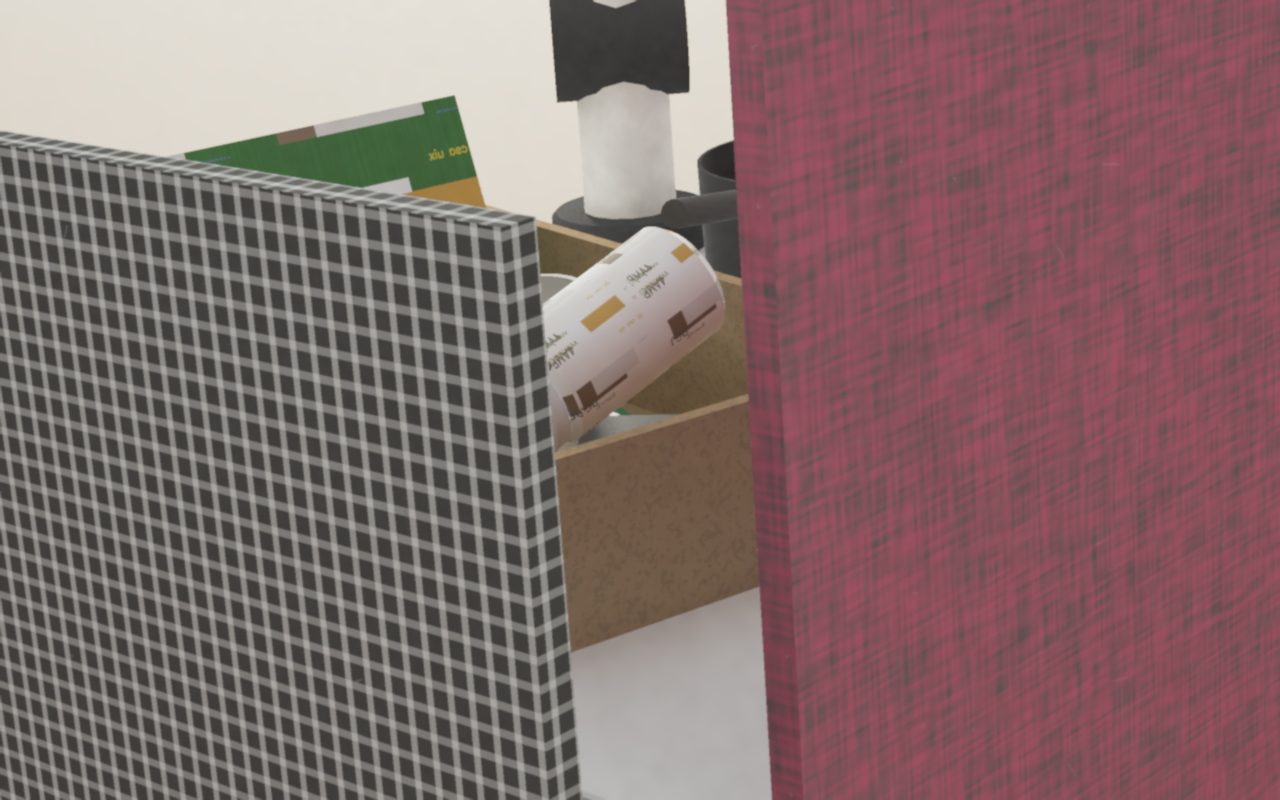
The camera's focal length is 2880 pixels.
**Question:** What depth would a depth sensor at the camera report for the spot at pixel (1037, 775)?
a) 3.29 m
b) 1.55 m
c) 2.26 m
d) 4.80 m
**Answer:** b

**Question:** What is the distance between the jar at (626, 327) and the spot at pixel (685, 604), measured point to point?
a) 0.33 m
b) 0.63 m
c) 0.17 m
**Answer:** c

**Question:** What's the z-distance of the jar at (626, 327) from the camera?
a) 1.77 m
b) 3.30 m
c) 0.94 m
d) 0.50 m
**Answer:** a

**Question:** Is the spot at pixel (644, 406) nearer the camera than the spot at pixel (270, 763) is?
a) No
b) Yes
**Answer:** a

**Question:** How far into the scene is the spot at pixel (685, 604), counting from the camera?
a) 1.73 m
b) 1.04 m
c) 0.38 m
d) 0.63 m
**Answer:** a

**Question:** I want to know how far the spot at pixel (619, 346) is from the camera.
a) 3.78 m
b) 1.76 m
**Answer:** b

